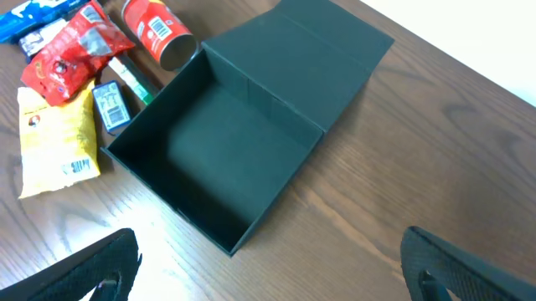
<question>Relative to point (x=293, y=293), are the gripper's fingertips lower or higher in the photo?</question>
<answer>Higher.</answer>
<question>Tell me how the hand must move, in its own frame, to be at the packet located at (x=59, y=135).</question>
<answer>Left: 287 mm, down: 66 mm, forward: 273 mm.</answer>
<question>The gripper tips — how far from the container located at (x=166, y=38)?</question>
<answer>362 mm.</answer>
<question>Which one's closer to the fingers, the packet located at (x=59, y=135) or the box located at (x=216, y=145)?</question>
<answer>The box.</answer>
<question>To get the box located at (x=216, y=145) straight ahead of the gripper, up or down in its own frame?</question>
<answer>Down.</answer>
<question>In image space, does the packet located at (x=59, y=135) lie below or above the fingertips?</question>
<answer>Above.</answer>
